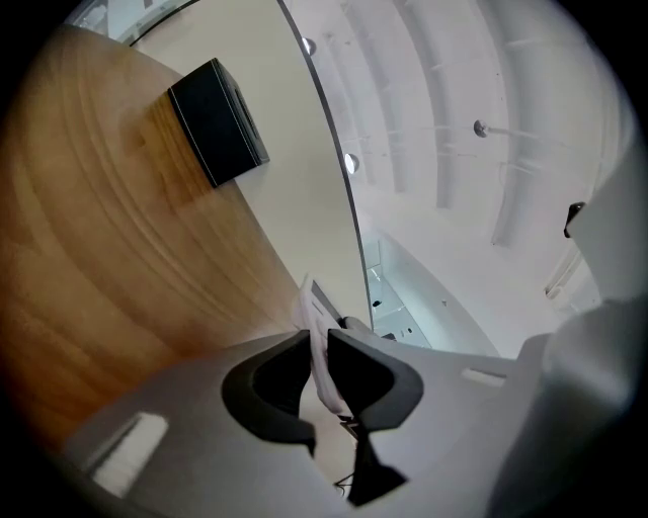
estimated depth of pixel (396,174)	339.6cm.
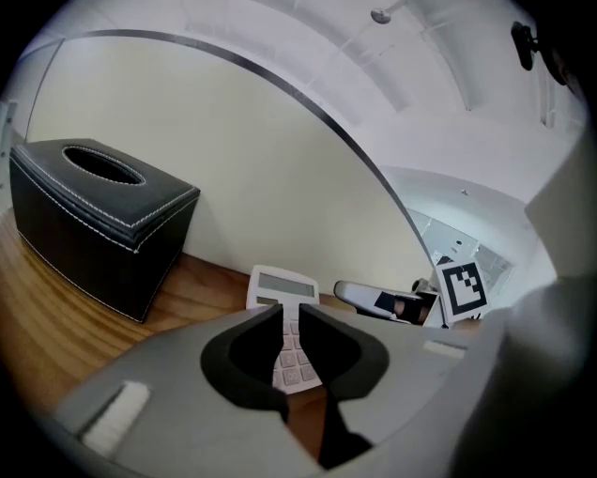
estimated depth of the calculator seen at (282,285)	18.8cm.
